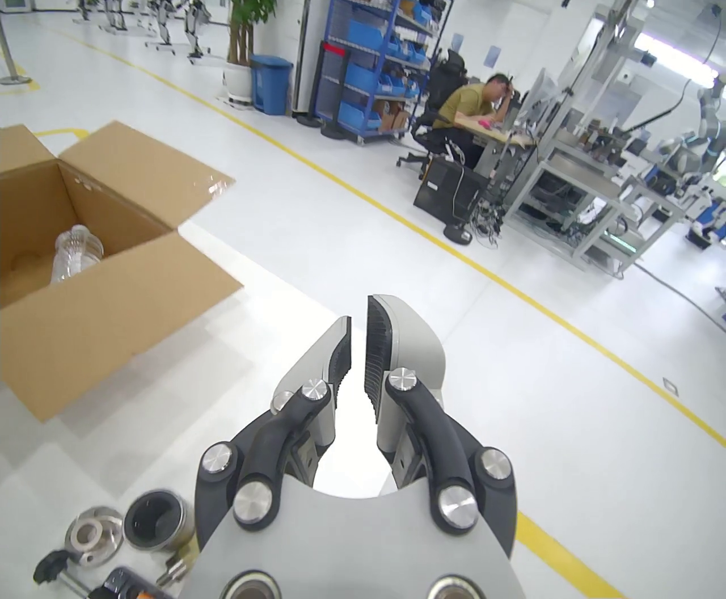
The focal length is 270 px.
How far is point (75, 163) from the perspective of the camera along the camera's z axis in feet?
1.330

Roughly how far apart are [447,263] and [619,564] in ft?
5.792

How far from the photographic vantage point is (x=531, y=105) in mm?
2365

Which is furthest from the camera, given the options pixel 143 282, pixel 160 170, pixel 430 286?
pixel 430 286

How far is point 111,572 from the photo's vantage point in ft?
0.774

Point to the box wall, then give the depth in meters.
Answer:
(85,318), 0.254 meters

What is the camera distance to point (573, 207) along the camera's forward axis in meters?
3.314

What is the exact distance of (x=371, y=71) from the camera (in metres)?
3.051

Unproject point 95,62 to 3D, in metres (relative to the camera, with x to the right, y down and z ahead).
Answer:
(-3.397, -3.099, 3.094)

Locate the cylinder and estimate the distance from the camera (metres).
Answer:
(153, 518), 0.237 metres

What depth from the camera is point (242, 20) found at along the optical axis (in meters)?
2.760

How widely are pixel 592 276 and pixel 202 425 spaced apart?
11.651 feet

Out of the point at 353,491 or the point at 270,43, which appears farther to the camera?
the point at 270,43

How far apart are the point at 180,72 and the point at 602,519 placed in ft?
19.545

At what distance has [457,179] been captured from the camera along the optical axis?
7.905ft

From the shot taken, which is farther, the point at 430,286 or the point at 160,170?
the point at 430,286

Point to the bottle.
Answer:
(74, 249)

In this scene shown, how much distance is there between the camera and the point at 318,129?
3.589 metres

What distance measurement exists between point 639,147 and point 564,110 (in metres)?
1.128

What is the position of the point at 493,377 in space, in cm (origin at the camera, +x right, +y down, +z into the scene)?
(69.9, 40.1, 143.6)
